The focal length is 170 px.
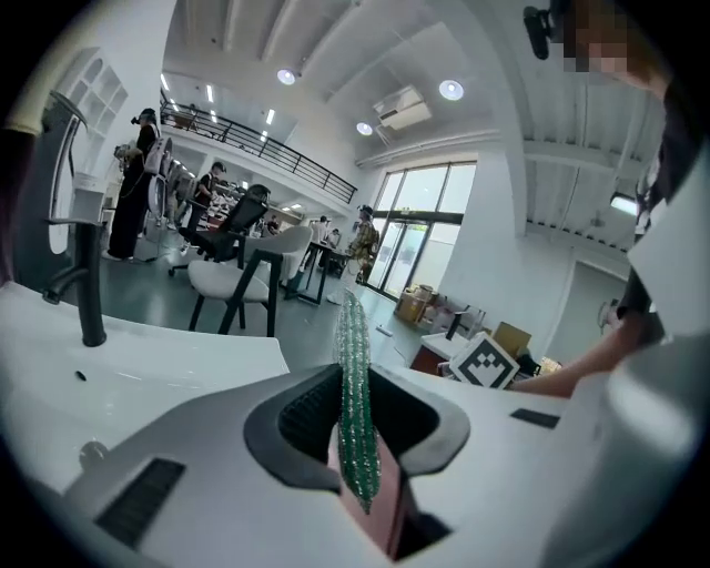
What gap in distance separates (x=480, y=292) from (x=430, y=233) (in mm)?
2065

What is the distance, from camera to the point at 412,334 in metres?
2.354

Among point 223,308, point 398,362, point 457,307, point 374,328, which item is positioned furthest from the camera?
point 457,307

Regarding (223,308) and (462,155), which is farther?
(462,155)

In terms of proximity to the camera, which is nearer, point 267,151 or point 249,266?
point 249,266

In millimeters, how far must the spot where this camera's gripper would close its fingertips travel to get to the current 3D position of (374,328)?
2046

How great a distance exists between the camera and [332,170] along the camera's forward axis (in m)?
5.147

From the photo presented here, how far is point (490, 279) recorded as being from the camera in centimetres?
247.6

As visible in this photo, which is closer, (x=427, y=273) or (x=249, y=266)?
(x=249, y=266)

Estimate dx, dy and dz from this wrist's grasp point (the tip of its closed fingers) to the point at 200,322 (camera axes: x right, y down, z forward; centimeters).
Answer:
(-97.8, 20.1, 71.6)

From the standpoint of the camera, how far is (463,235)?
3.014 meters

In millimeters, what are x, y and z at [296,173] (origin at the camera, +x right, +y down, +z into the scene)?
(-1787, -3459, 4608)

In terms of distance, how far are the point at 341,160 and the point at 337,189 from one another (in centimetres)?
104.1

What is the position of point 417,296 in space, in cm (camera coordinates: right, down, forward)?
(127.1, 28.5, 315.7)

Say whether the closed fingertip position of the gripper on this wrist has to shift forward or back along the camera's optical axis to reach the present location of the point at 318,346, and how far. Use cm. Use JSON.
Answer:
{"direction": "forward", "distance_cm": 112.5}

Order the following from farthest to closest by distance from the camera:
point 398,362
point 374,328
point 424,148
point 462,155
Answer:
point 424,148, point 462,155, point 374,328, point 398,362

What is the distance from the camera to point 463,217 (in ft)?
10.001

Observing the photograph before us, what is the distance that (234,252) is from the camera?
144.0cm

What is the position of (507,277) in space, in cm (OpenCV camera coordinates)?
(264.5, -7.6, 226.0)

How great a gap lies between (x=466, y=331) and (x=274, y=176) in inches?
238.73

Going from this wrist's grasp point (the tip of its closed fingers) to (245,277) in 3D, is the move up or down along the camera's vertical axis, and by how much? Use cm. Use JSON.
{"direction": "up", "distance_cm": 6.9}

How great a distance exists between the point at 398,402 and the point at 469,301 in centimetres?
338.6

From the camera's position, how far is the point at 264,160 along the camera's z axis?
12.632 feet

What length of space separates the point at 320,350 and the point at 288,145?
579.9 cm

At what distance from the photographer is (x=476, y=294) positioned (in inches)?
103.37

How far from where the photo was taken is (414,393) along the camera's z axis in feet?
0.211

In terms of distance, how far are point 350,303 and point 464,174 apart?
16.939 feet
